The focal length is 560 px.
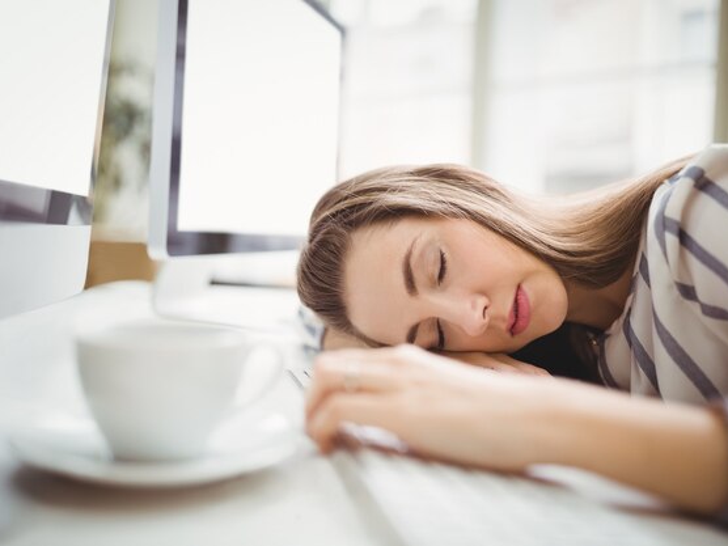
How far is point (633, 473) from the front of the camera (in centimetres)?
28

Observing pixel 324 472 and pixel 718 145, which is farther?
pixel 718 145

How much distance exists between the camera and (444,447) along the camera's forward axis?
329 millimetres

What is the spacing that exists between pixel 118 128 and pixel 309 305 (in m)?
1.10

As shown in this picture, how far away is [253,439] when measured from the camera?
13.5 inches

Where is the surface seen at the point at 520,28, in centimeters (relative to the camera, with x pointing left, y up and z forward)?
(-67, 105, 236)

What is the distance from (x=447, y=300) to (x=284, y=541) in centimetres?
44

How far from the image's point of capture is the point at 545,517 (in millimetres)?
267

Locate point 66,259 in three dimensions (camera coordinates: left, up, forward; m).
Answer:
(0.34, 0.01, 0.64)

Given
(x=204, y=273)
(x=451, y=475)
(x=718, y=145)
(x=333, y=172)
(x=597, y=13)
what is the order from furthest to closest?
1. (x=597, y=13)
2. (x=333, y=172)
3. (x=204, y=273)
4. (x=718, y=145)
5. (x=451, y=475)

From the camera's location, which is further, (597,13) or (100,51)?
(597,13)

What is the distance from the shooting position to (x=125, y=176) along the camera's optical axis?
1.68 m

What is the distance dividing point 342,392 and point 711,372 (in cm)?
37

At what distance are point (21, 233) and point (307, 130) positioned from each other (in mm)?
553

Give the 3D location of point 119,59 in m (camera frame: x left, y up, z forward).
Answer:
(0.73, 0.64, 1.68)

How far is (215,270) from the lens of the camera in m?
1.73

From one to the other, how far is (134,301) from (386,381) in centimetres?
80

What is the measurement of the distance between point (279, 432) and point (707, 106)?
7.56 ft

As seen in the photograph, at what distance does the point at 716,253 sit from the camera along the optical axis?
486mm

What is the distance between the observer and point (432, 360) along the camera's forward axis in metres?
0.37

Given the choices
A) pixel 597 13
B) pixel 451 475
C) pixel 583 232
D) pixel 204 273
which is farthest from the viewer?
pixel 597 13

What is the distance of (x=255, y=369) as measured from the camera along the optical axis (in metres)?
0.33

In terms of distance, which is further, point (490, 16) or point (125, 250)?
point (490, 16)
